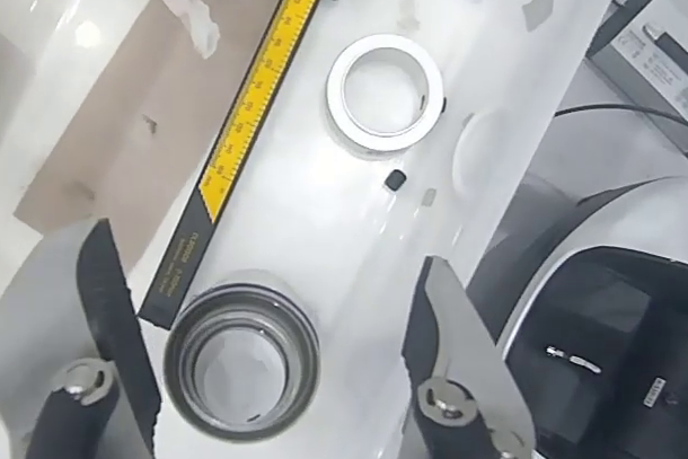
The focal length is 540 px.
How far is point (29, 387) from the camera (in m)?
0.101
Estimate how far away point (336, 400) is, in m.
0.238
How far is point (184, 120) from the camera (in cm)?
23.9
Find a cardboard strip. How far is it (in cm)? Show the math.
Position in the image: (150, 117)
Opposite edges: (134, 23), (238, 89)
Apparent size = sqrt((238 - 134)^2 + (89 - 23)^2) = 123 px
True size ≈ 5.6 cm
Distance = focal length * true size / apparent size = 540 * 5.6 / 123 = 24.6 cm
